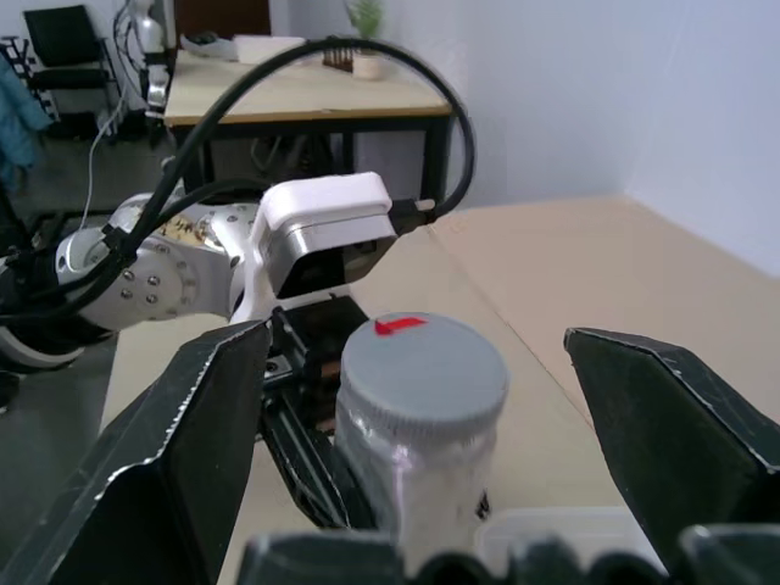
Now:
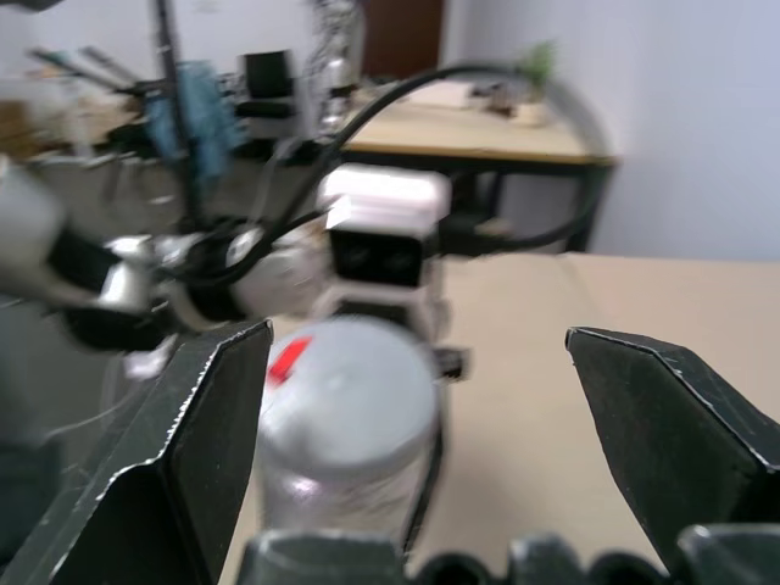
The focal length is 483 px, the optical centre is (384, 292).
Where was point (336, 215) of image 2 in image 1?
moved
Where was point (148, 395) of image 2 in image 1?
on the gripper
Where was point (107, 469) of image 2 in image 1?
on the gripper
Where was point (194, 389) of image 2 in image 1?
on the gripper
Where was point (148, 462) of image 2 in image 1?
on the gripper
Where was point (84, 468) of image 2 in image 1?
on the gripper
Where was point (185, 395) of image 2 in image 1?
on the gripper
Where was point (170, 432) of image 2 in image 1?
on the gripper
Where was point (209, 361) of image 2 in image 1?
on the gripper
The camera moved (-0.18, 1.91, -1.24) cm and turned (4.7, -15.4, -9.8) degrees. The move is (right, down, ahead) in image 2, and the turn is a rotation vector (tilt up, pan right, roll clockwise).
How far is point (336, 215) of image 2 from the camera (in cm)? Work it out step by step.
In image 1: it moved, so can't triangulate
Depth by eye ~ 20.3 cm
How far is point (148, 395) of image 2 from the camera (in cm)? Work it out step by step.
In image 1: it moves with the camera, so can't triangulate
Depth by eye ~ 6.6 cm
